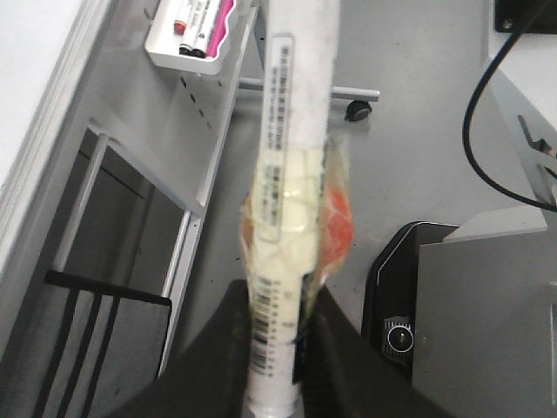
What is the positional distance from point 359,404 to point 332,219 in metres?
0.047

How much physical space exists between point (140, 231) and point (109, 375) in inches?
25.22

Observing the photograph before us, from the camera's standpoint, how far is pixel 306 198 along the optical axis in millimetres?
91

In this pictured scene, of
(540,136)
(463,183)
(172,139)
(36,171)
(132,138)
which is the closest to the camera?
(36,171)

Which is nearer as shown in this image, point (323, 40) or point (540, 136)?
point (323, 40)

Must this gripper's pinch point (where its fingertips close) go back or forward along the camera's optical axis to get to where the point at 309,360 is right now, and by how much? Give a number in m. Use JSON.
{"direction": "back", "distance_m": 0.020}

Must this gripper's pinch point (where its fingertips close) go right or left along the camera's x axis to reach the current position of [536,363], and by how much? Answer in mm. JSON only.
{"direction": "right", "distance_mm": 289}

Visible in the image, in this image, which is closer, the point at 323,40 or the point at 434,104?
the point at 323,40

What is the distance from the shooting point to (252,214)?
0.093 meters

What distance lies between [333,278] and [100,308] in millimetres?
703

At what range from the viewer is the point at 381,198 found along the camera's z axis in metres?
1.118

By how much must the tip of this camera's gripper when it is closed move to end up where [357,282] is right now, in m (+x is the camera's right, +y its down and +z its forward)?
(0.192, 0.190, 0.935)

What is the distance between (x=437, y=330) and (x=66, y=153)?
649mm

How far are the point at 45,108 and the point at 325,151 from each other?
0.271 meters

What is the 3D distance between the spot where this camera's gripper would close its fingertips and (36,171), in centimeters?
24.2

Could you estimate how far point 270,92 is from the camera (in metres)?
0.088

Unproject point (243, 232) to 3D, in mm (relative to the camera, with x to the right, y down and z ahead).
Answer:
(-8, 9, 97)

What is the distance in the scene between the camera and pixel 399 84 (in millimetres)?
1221

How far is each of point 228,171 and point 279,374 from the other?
43.17 inches

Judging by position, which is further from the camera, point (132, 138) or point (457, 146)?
point (457, 146)

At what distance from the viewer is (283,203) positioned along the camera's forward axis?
91 millimetres

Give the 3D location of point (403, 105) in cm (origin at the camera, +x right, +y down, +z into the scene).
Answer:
(34.6, -23.9, 119.8)

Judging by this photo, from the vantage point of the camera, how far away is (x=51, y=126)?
11.76 inches

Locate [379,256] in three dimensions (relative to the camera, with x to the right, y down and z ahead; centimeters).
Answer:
(23.7, 15.2, 100.9)

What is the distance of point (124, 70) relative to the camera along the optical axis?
0.440 metres

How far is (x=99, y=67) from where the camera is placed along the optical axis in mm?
393

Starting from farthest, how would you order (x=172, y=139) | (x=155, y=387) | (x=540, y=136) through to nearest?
(x=172, y=139) → (x=540, y=136) → (x=155, y=387)
